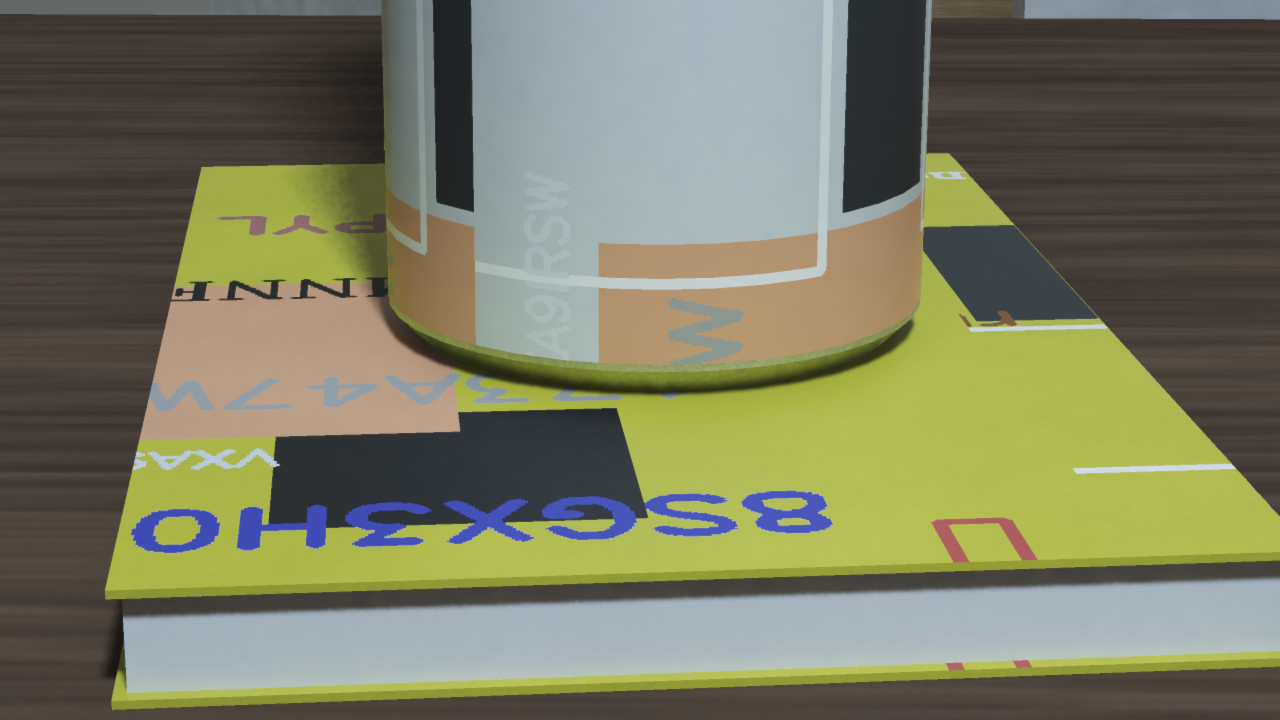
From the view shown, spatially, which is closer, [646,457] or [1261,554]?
[1261,554]

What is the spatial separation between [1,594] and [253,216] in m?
0.126

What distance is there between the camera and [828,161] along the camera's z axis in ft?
1.131

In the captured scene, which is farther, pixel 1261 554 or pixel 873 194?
pixel 873 194

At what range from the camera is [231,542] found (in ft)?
0.983

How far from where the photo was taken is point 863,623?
0.298m

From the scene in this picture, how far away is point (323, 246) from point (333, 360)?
5.9 centimetres

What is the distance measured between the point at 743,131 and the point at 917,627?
0.072 m

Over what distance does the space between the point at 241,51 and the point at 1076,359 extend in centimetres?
31.9

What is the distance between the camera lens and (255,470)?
32.2 cm

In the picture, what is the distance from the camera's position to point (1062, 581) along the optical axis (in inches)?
11.78

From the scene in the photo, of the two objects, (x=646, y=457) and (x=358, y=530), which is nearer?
(x=358, y=530)

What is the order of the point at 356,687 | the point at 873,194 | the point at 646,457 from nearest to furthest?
1. the point at 356,687
2. the point at 646,457
3. the point at 873,194

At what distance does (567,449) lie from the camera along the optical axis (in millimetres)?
330

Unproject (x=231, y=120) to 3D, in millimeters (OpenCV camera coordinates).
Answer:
(-85, -50, 566)

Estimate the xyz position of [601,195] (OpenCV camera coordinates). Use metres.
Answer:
(-0.005, -0.020, 0.340)

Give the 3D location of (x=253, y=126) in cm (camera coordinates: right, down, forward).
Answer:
(-7.9, -4.8, 56.1)

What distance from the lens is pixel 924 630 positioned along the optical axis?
11.79 inches

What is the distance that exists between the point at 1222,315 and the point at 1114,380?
0.084m

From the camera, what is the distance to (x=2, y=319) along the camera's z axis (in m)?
0.428

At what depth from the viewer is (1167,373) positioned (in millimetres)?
405

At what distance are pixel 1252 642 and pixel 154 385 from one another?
0.143 metres

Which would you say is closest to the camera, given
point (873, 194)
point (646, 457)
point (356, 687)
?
point (356, 687)
